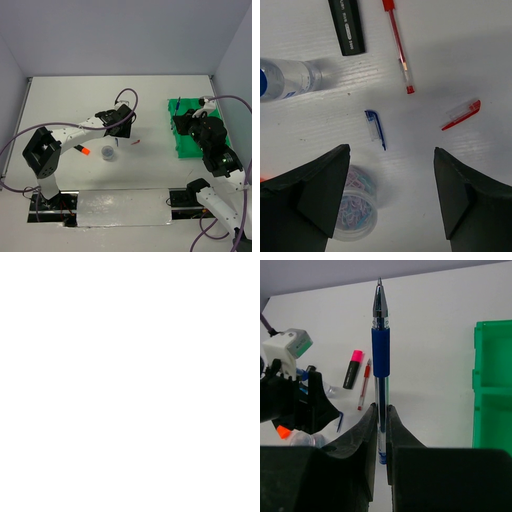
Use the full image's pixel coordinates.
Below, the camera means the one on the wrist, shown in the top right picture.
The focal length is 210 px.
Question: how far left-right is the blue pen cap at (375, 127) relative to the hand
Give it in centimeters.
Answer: Left: 2.1cm.

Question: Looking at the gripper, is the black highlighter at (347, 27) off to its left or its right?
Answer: Left.

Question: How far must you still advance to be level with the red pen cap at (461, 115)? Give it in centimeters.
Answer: About 7.8cm.

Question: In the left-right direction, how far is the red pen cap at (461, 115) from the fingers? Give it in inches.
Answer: Right: 3.0in.

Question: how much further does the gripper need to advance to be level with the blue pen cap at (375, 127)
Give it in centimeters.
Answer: About 6.6cm.

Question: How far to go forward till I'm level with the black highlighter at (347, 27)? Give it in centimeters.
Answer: About 11.5cm.

